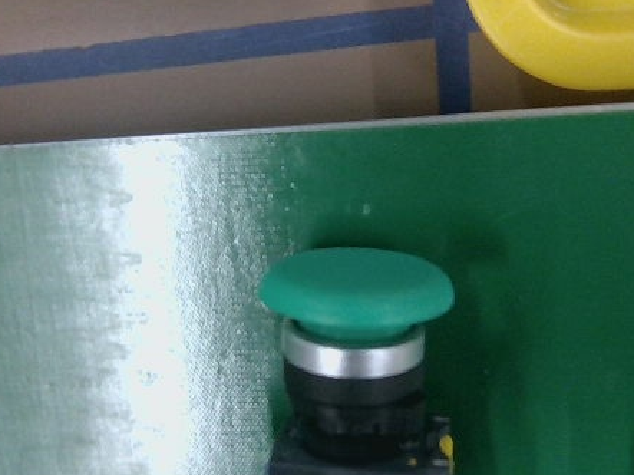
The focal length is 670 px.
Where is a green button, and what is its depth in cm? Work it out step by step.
Pixel: (346, 294)
Edges: (260, 290), (452, 299)
Size in the image = √((452 − 260)² + (299 − 290)²) = 192 px
True size ≈ 3.9 cm
Distance = focal length × true size ÷ size in the image = 670 × 3.9 ÷ 192 = 13.6 cm
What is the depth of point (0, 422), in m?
0.167
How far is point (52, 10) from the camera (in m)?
0.217
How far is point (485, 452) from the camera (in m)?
0.154
